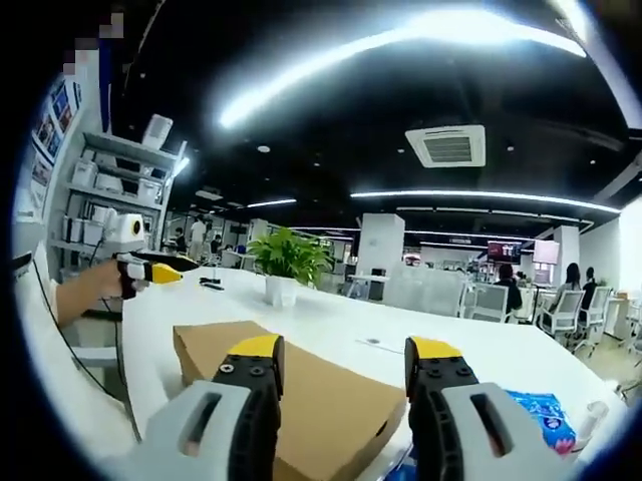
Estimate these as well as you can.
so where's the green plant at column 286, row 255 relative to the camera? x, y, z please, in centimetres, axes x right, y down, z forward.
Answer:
(-20.5, 4.0, 80.9)
